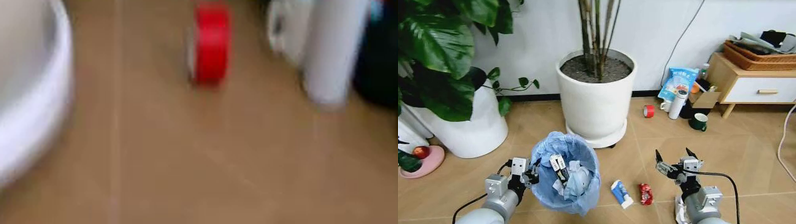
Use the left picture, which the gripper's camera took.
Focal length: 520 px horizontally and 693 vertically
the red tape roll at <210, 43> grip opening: 6 centimeters
